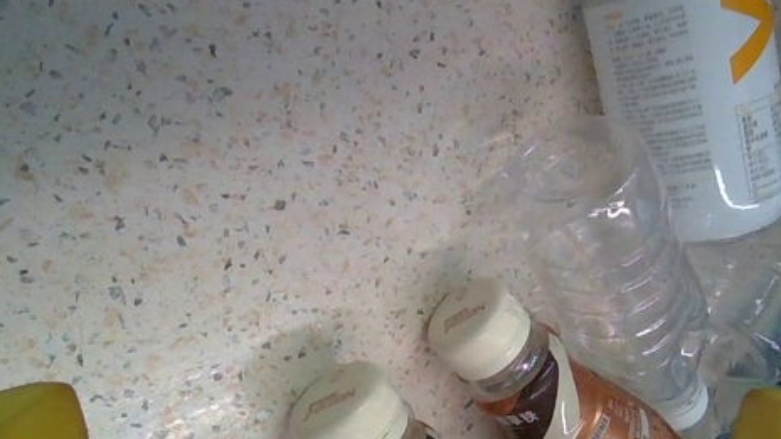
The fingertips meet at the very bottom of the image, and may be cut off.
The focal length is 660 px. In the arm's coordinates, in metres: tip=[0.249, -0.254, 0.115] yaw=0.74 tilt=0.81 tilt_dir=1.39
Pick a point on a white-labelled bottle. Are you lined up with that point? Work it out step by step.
White-labelled bottle: pixel (679, 15)
Going straight down, the gripper lands at: (159, 304)
Error right in the picture ≈ 0.164 m
Error up in the picture ≈ 0.090 m
Picture right, in the arm's axes = (cos(yaw), sin(yaw)) = (cos(0.74), sin(0.74)) = (0.738, 0.674)
Picture up, in the arm's axes = (-sin(yaw), cos(yaw)) = (-0.674, 0.738)
Move = error right × picture right + error up × picture up = 0.164 × (0.738, 0.674) + 0.090 × (-0.674, 0.738) = (0.060, 0.177) m
Target = tip + move = (0.249, -0.254) + (0.060, 0.177) = (0.309, -0.077) m
Distance to move = √(0.060² + 0.177²) = 0.187 m
Lined up (within 0.02 m)? 0.187 ≥ 0.02, so no
